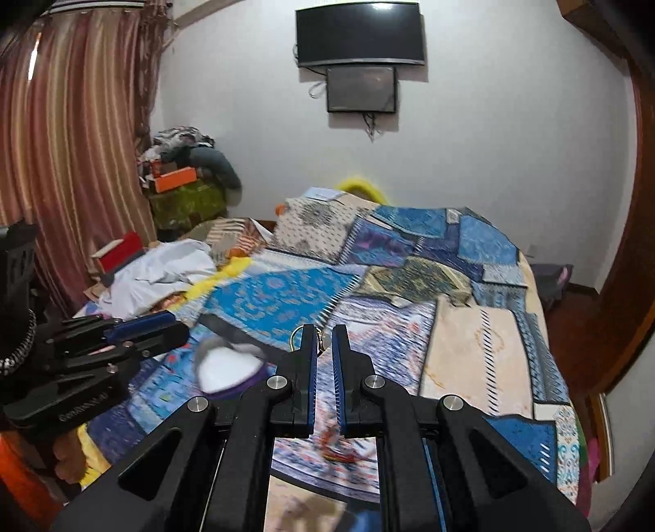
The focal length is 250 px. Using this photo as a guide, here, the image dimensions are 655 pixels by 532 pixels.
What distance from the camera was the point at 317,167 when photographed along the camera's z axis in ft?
5.046

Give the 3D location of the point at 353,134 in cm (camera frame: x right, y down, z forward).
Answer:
(20.3, -81.7, 134.9)

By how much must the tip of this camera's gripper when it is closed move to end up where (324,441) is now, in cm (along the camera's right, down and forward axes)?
(0.4, 12.6, 7.1)

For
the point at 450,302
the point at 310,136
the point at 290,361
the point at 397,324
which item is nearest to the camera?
the point at 290,361

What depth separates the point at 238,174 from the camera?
5.693 feet

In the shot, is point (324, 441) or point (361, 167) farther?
point (361, 167)

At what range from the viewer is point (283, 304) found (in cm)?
43.7

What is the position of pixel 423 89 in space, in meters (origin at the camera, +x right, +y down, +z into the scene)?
(0.585, -1.013, 1.060)

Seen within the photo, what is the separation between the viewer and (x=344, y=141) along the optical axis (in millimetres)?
1391

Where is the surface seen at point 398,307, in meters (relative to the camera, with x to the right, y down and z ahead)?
(0.132, 0.063, 0.408)

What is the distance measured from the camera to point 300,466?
0.172m

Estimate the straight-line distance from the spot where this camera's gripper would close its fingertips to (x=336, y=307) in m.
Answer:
0.293

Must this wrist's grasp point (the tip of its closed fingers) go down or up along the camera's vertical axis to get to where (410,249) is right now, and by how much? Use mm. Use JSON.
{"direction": "up", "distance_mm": 100}

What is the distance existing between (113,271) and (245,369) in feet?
3.606

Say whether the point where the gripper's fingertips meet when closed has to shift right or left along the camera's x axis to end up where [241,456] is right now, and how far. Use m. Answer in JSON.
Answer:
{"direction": "left", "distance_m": 0.020}

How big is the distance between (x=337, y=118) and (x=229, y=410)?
5.211 ft

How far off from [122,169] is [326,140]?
4.886 ft

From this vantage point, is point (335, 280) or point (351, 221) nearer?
point (335, 280)

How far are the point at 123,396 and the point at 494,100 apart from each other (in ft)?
5.626

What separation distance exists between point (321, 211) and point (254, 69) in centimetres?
136.6

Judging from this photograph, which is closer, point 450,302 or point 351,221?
point 450,302

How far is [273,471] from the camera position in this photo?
6.49 inches

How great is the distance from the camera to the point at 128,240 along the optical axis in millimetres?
1019

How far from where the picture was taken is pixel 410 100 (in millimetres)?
1125

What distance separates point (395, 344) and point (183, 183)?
160.2 centimetres

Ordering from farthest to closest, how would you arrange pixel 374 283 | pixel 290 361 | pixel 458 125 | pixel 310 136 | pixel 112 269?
pixel 310 136
pixel 458 125
pixel 112 269
pixel 374 283
pixel 290 361

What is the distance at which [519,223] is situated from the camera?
1.236 metres
